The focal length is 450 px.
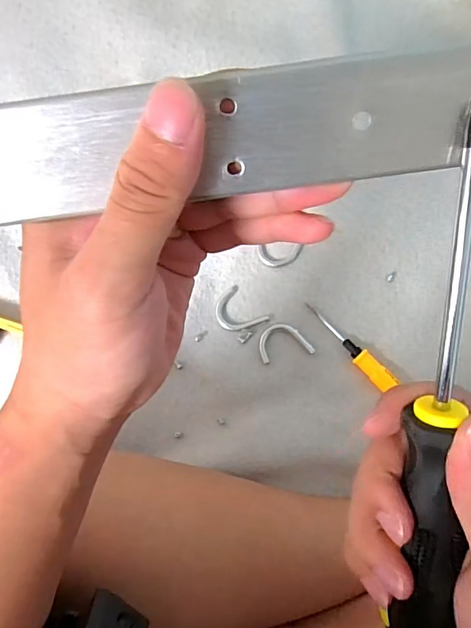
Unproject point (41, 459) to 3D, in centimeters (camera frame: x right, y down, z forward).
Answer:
(-7.0, 5.2, 16.1)

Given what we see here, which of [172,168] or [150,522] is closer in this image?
[172,168]

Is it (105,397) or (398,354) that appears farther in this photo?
(398,354)

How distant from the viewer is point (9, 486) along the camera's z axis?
0.528 feet

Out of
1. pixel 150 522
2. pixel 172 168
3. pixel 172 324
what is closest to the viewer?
pixel 172 168

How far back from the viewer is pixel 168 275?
18.1cm

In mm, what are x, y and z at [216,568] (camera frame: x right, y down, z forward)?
(-11, 152, 269)

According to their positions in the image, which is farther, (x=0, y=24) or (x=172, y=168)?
(x=0, y=24)

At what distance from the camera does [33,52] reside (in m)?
0.444

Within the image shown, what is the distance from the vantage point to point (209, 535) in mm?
274

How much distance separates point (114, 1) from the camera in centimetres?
44.5

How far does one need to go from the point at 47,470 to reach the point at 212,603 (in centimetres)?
16.4

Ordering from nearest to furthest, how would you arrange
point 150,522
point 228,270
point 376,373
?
point 150,522 → point 376,373 → point 228,270

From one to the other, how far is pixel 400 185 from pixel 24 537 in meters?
0.379

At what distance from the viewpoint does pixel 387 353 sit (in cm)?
37.4

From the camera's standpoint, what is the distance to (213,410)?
14.57 inches

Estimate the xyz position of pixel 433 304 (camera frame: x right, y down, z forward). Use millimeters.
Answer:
(168, -8, 381)

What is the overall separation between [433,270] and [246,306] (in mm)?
164

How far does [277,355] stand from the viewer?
14.85 inches

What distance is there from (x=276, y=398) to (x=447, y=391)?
0.727 ft

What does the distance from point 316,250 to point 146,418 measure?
20.2cm

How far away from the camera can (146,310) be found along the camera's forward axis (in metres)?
0.134

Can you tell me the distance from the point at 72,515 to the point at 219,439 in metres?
0.188
